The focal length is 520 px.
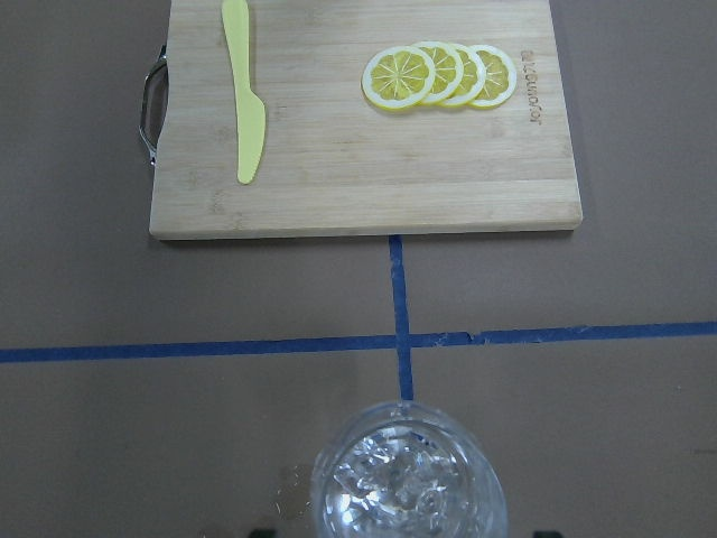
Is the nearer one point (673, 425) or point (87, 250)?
point (673, 425)

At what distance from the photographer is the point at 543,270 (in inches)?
15.77

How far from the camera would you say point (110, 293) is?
39.8 cm

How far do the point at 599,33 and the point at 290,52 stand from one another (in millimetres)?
276

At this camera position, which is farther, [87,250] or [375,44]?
[375,44]

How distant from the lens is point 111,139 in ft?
1.43

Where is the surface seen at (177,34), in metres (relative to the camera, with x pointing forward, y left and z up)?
(0.445, 0.157, 0.201)

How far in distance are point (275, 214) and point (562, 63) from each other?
285mm

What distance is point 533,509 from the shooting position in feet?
1.16

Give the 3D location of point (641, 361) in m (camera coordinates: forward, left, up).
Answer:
(0.381, -0.207, -0.069)

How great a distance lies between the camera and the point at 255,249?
0.41m

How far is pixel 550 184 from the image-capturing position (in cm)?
40.6

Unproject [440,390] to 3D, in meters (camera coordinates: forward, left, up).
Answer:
(0.376, -0.059, -0.090)

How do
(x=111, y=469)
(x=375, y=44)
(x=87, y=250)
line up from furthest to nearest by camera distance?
(x=375, y=44) → (x=87, y=250) → (x=111, y=469)

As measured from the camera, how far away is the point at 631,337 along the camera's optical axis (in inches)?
15.19

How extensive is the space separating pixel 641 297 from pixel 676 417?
89 millimetres

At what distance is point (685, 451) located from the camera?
0.36 meters

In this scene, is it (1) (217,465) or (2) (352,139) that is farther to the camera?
(2) (352,139)

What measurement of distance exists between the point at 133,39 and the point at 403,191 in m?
0.28

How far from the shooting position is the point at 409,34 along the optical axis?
44.5 cm

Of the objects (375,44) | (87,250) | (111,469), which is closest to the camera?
(111,469)

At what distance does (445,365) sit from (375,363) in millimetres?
51

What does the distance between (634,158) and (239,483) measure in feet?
1.31
